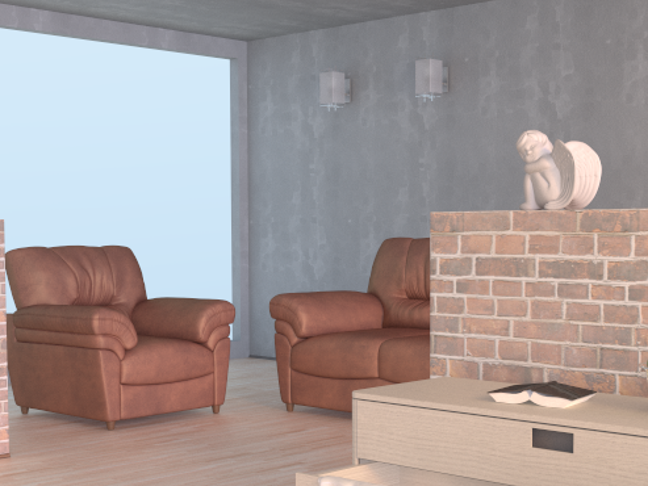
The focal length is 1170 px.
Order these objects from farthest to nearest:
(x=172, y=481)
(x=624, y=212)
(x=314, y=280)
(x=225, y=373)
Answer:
(x=314, y=280) → (x=225, y=373) → (x=172, y=481) → (x=624, y=212)

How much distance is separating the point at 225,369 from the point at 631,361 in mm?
3821

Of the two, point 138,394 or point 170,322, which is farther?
point 170,322

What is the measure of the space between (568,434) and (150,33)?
6.61 meters

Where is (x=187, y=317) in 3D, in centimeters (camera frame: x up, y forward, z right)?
(-41, 634, -74)

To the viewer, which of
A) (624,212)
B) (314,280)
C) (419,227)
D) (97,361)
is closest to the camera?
(624,212)

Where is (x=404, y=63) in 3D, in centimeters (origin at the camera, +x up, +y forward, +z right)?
(123, 807, 55)

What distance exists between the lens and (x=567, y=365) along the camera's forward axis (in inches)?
115

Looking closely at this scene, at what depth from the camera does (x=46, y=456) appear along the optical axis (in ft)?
17.0

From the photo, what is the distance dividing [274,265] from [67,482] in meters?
4.47

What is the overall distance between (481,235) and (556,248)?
237 mm

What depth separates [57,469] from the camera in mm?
4899

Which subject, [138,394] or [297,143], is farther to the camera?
[297,143]

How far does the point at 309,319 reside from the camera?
633cm

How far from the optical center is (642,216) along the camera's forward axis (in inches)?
110

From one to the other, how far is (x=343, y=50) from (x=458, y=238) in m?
5.47

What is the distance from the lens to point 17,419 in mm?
6212

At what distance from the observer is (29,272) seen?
20.7ft

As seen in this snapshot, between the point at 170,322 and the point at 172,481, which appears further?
the point at 170,322

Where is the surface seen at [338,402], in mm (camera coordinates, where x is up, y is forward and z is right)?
(-845, 6126, 77)

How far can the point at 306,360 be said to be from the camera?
6.26 meters

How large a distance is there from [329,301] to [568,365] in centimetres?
365

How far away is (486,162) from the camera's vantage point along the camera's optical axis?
7.58 m
